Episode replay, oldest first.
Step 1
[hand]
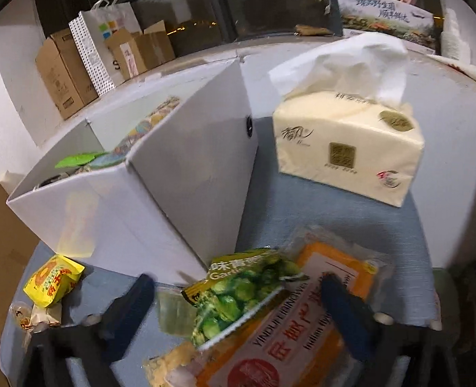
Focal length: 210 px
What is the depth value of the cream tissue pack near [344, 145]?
15.2 cm
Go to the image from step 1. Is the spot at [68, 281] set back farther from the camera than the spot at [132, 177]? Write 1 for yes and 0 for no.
1
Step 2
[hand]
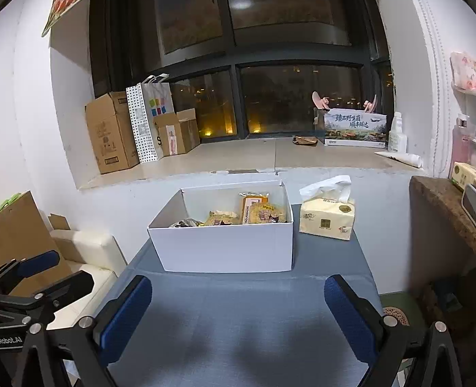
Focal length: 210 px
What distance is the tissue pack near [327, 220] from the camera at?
45.6 cm
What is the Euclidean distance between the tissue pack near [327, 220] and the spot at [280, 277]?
17.9 cm
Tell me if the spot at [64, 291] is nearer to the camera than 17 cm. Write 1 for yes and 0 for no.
1
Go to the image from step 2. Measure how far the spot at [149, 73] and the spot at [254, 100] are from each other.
66.1 cm
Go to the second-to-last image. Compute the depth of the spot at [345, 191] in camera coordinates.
18.5 cm
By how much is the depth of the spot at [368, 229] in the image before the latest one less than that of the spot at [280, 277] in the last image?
23.5 cm
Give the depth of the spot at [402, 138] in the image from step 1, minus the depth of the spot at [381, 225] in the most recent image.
-48.6 cm
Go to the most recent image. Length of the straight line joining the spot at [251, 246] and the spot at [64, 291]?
32.2 cm
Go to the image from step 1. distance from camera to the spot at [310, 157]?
18.3 cm
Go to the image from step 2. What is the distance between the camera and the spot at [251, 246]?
37.7 cm
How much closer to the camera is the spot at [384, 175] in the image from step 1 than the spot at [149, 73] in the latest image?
90.6 cm
